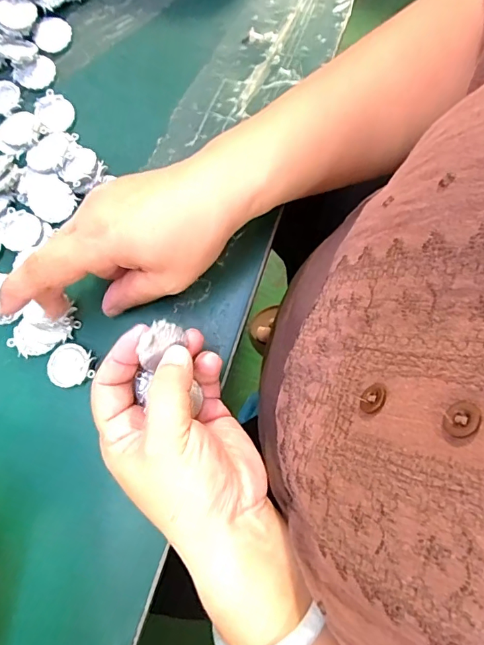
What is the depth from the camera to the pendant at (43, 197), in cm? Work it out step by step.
Edges: (21, 175), (70, 216)
True size parallel to the image plane ≈ 4.3 cm
Size in pixels = √((70 - 21)² + (216 - 175)²) = 64 px
Focal length ≈ 450 px
Depth = focal length × true size / size in pixels = 450 × 4.3 / 64 = 30.2 cm
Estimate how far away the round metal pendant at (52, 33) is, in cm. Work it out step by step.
Edges: (33, 35), (72, 35)
True size parallel to the image plane ≈ 2.8 cm
Size in pixels = 72 - 33 = 39 px
Depth = focal length × true size / size in pixels = 450 × 2.8 / 39 = 32.3 cm
